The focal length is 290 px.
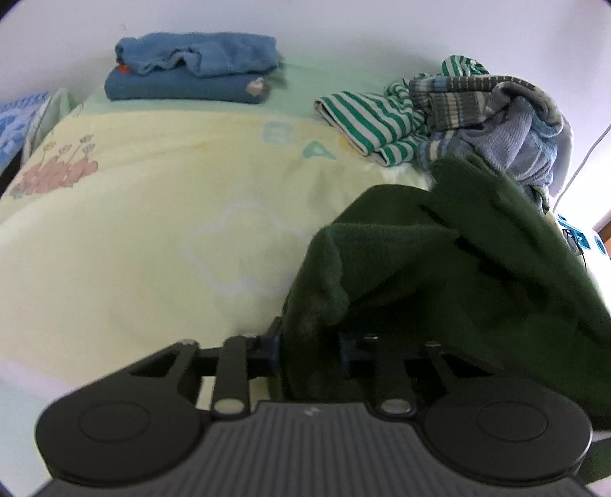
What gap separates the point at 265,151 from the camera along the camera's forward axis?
0.27 meters

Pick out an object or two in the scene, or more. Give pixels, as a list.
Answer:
- dark green fleece garment (439, 268)

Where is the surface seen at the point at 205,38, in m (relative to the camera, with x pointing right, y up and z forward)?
(-0.170, 0.335, 0.323)

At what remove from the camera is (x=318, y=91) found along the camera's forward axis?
0.38 meters

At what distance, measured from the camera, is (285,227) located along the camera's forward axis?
0.730 ft

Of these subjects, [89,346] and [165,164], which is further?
[165,164]

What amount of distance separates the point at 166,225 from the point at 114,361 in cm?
11.0

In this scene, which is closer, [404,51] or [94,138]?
[94,138]

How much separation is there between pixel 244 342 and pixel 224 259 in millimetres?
105

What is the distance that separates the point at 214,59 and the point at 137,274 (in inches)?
11.48

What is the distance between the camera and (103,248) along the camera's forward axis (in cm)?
17.3

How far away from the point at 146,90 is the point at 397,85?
0.36 meters

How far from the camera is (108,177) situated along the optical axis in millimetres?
208

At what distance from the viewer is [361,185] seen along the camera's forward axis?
271 millimetres

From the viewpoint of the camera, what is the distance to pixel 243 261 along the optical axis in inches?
7.77

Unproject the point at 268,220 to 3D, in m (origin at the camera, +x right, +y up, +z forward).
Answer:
(-0.037, 0.028, 0.224)

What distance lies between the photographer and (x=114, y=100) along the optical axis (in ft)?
0.92

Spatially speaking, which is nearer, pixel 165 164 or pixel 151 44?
pixel 165 164
